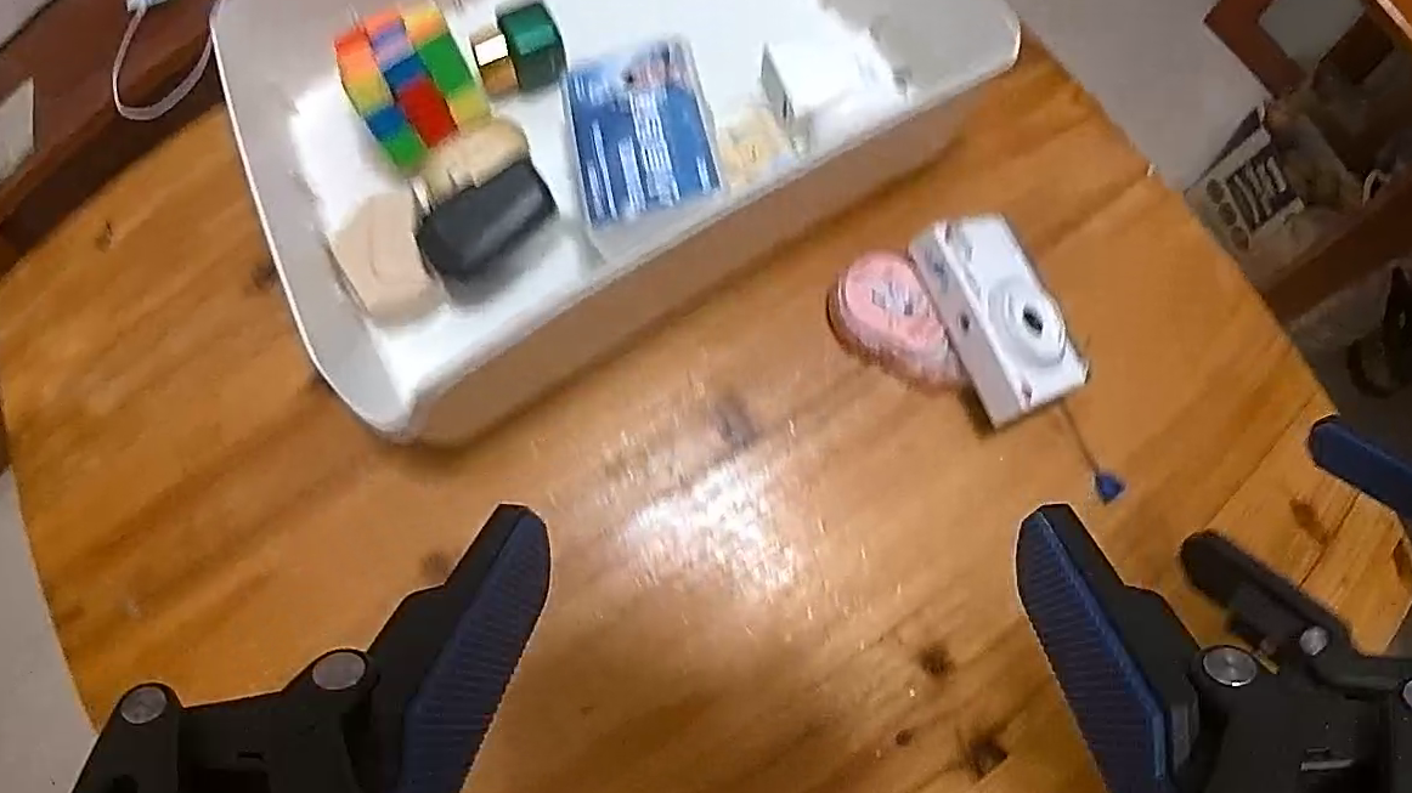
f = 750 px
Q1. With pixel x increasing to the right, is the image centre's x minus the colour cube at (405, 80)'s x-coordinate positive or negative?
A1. positive

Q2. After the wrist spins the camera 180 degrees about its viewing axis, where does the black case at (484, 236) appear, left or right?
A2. right

